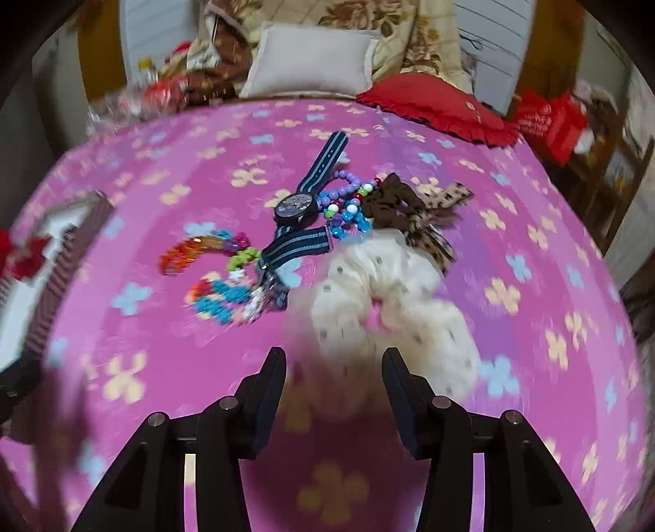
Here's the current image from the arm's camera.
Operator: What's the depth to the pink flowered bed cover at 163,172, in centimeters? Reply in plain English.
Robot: The camera sees the pink flowered bed cover at 163,172 at a depth of 28.7 centimeters.
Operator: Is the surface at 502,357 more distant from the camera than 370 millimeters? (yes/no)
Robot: no
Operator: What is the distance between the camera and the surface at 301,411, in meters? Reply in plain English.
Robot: The z-distance from the camera to the surface at 301,411 is 0.141 meters.
